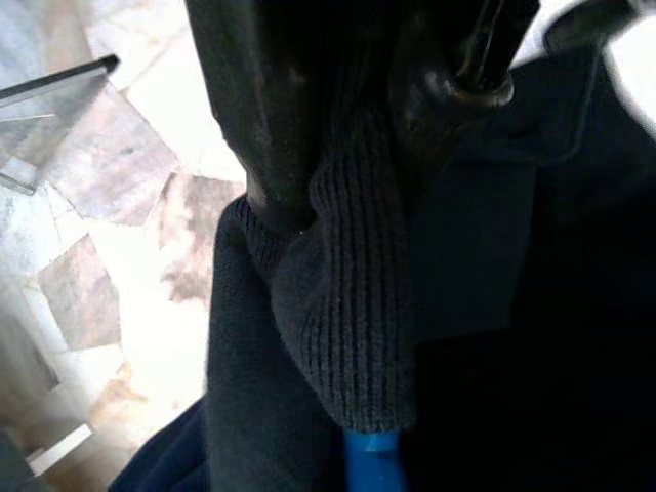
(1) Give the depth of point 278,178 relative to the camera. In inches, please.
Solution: Close to 2.6 inches.
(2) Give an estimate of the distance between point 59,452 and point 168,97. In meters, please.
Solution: Around 0.917 meters, point to point.
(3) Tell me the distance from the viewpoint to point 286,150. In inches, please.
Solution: 2.4 inches.
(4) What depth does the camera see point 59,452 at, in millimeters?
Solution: Approximately 1023 millimeters.
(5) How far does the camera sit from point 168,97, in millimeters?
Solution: It's 813 millimeters away.
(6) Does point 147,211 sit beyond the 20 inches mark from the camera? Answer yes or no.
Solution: Yes
